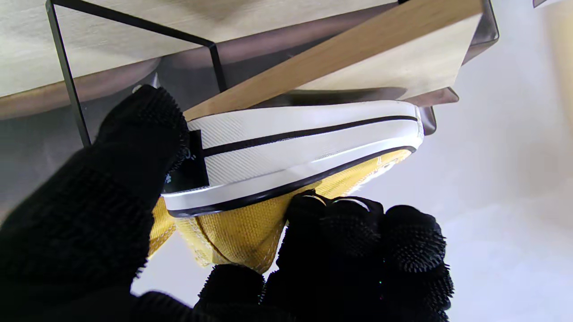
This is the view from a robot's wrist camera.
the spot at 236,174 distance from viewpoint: 0.10 meters.
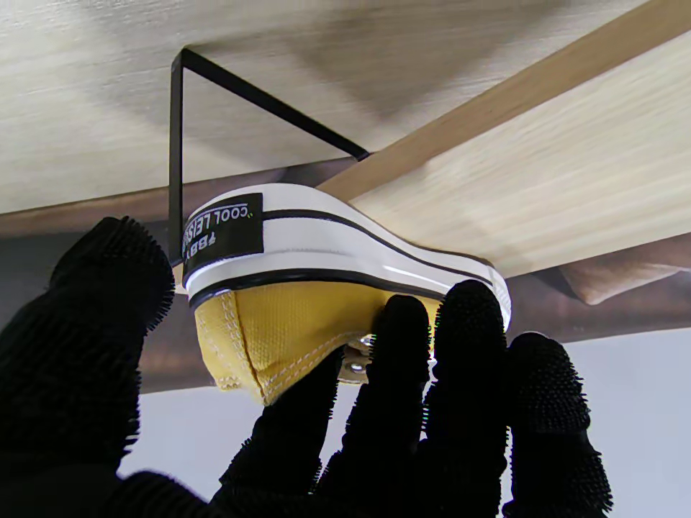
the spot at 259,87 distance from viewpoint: 0.29 meters.
